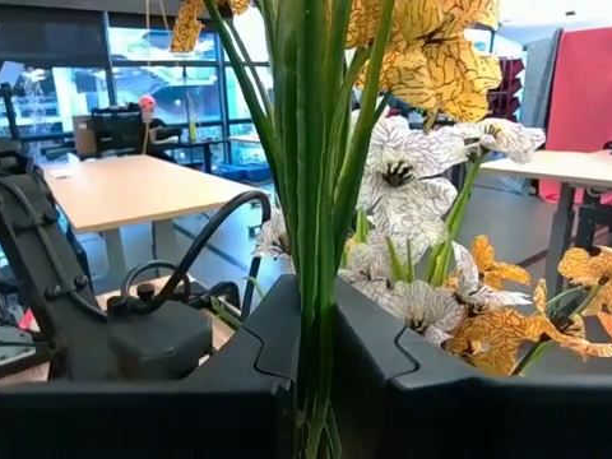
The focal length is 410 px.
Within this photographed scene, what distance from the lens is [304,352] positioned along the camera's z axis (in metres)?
0.086

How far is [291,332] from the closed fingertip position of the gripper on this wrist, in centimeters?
3.8

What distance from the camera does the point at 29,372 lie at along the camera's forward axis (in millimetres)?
570

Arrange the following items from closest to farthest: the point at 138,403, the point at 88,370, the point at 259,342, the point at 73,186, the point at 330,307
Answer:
the point at 138,403, the point at 259,342, the point at 330,307, the point at 88,370, the point at 73,186

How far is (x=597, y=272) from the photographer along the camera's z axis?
0.204 meters

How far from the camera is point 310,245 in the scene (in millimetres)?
87

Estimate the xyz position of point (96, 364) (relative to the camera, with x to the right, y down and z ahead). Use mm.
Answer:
(-162, 104, 307)

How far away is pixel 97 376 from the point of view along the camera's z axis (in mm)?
302

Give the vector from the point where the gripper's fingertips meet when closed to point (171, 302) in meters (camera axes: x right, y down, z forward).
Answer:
(-0.105, 0.037, 0.196)

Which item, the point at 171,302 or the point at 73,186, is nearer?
the point at 171,302

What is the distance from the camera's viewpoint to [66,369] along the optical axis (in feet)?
0.977

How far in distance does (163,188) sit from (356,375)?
1.898m

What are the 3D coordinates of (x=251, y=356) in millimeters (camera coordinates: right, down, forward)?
(-8, 20, 64)

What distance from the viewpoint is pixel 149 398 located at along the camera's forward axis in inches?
1.29

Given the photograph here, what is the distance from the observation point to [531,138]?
15.8cm

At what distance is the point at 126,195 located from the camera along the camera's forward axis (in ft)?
5.618

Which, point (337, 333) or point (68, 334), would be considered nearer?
point (337, 333)

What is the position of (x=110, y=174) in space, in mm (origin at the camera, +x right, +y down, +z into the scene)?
(-1108, -314, 2260)

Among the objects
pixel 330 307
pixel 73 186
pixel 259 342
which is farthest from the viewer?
pixel 73 186

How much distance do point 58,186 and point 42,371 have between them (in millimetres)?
1629

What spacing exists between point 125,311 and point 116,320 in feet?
0.034

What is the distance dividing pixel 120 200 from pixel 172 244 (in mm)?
275

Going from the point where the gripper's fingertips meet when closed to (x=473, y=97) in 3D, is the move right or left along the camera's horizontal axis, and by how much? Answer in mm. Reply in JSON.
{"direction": "right", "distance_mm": 38}

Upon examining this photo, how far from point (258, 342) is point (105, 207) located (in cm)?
164.1

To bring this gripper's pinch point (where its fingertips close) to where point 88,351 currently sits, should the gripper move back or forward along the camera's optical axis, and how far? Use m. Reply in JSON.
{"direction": "forward", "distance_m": 0.198}

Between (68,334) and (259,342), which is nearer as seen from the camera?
(259,342)
